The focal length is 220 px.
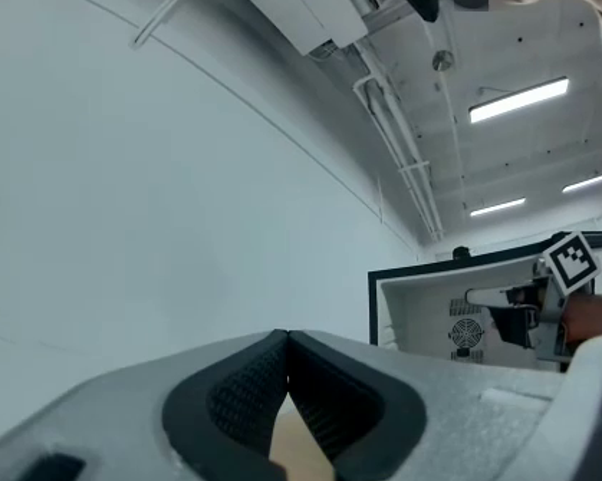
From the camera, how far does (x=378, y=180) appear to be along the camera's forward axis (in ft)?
9.007

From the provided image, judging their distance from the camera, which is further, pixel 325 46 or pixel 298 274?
pixel 325 46

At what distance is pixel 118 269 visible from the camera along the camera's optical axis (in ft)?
1.660

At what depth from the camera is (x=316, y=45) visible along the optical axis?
1.260 metres

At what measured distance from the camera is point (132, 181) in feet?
1.856

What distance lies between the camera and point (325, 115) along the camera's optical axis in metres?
1.832

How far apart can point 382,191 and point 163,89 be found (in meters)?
2.710

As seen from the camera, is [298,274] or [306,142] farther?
[306,142]

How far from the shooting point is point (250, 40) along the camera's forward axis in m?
1.190

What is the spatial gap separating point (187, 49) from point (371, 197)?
85.27 inches

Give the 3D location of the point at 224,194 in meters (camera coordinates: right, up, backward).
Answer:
(-0.316, 0.191, -0.854)

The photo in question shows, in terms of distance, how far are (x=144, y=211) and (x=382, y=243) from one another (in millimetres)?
2349

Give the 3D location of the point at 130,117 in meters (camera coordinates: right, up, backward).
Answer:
(-0.592, 0.428, -0.557)

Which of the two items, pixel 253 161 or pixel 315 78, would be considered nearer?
pixel 253 161

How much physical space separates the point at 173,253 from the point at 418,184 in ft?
10.919

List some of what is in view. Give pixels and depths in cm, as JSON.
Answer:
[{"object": "fridge", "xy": [473, 315], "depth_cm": 51.2}]

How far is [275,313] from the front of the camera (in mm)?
949

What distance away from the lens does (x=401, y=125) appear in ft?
6.247
